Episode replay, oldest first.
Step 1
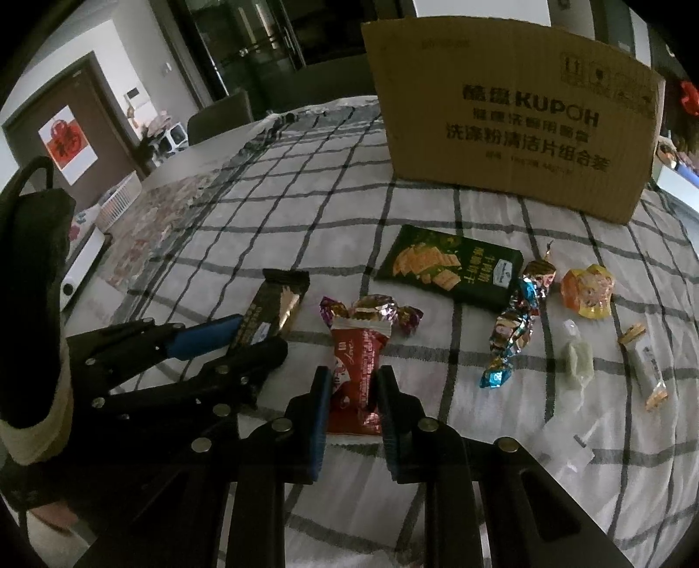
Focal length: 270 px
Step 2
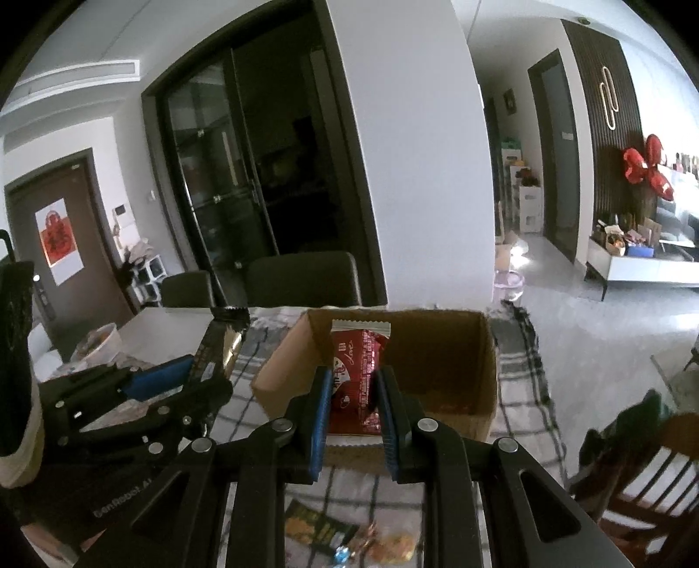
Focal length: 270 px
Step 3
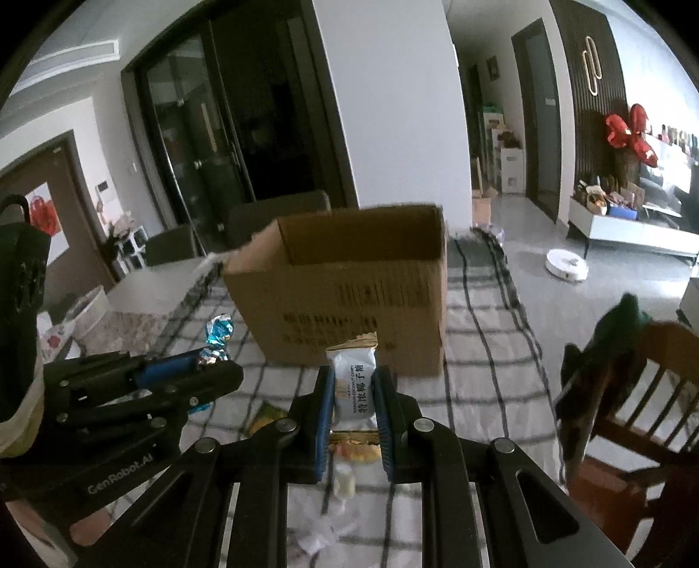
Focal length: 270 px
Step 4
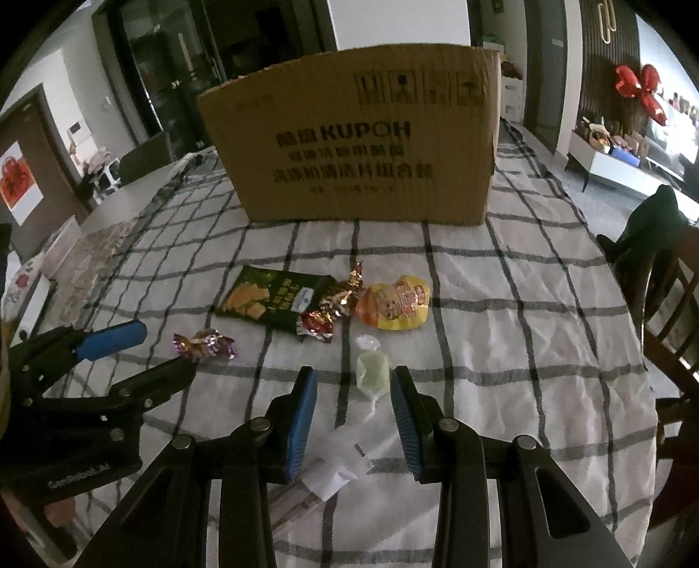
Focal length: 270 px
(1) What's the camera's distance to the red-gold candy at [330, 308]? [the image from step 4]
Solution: 16.9 cm
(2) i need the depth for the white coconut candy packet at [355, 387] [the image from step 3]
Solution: 11.6 cm
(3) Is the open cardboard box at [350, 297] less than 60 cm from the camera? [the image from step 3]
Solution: yes
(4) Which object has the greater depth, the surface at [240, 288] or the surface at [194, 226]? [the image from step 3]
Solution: the surface at [194, 226]
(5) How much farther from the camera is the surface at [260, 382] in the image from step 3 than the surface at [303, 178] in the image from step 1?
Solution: 5.0 cm
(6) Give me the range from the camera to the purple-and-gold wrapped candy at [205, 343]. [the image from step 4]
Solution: 16.4 cm
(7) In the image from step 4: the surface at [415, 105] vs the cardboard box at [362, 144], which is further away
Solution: the cardboard box at [362, 144]
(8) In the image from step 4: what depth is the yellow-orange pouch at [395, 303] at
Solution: 16.1 cm
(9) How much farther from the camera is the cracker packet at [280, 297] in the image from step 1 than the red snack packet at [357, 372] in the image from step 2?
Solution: 4.5 cm
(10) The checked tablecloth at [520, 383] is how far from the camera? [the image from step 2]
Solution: 34.0 cm
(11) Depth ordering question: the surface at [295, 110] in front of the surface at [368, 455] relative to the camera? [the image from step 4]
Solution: no
